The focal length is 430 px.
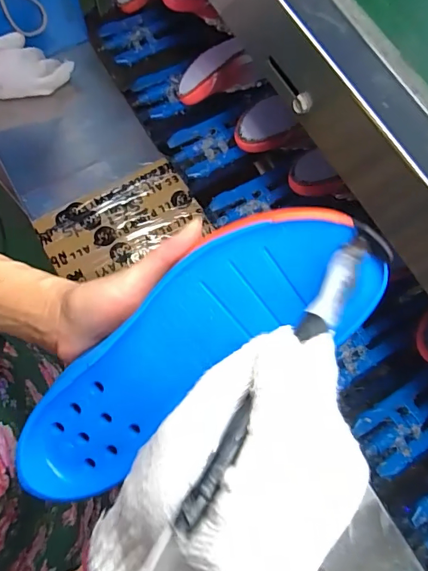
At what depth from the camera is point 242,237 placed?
253mm

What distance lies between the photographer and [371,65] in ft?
1.047

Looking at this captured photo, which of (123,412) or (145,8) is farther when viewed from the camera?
(145,8)

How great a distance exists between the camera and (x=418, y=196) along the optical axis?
65.1 cm

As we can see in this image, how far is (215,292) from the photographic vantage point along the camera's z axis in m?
0.268

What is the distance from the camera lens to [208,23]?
786mm

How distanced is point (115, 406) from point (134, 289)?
0.077 metres

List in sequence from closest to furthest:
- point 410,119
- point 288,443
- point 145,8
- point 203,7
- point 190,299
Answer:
point 288,443 → point 190,299 → point 410,119 → point 203,7 → point 145,8

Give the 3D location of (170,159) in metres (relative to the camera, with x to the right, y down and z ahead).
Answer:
(-0.074, -0.216, 0.743)

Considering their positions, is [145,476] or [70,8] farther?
[70,8]

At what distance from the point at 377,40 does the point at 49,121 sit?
61.6cm

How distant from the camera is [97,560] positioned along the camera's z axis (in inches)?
8.21

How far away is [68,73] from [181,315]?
63.4 centimetres

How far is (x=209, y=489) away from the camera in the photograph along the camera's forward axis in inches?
6.68

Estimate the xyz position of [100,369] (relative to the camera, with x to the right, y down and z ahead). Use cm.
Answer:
(-7.3, 5.4, 27.8)

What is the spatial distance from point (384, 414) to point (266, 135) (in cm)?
46.3

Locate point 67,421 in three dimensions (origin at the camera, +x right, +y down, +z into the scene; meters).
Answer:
(-0.096, 0.089, 0.284)

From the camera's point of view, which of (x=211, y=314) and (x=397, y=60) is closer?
(x=211, y=314)

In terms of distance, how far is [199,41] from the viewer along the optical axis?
836mm

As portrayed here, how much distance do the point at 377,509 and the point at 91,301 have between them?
0.525 metres

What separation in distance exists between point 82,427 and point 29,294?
97mm

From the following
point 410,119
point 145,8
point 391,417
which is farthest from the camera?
point 145,8

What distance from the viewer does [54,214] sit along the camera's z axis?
68.1cm
